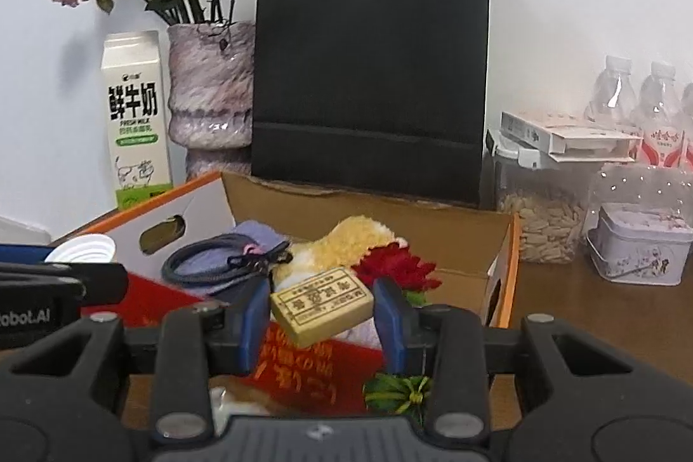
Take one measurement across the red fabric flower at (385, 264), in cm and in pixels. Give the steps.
True size ≈ 5.1 cm
Edge pixels: (359, 262), (435, 270)
Apparent size = √((435 - 359)² + (270 - 262)²) = 76 px
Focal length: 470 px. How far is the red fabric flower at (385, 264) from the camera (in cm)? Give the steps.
Depth = focal length · true size / apparent size = 470 · 5.1 / 76 = 31.5 cm
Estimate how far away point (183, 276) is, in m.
0.370
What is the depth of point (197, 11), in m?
0.503
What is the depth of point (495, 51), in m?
0.518
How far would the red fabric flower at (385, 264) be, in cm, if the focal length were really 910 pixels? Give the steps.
Depth = focal length · true size / apparent size = 910 · 5.1 / 76 = 61.1 cm
